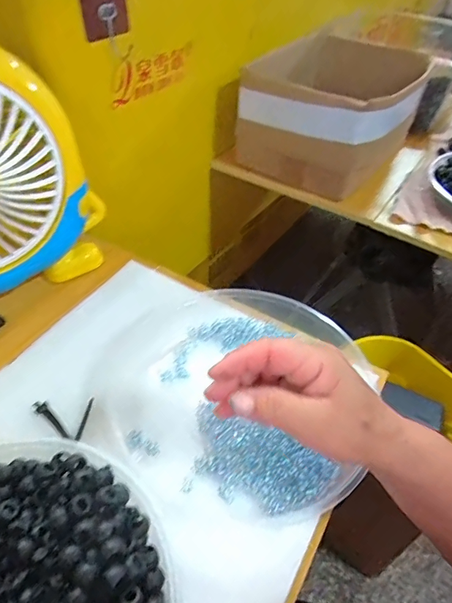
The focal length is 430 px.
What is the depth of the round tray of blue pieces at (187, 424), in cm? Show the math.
Endpoints: (102, 391), (379, 391)
Actual size ≈ 26.2 cm
Apparent size = 379 - 102 = 277 px
Distance from the camera = focal length × actual size / apparent size = 430 × 26.2 / 277 = 40.7 cm
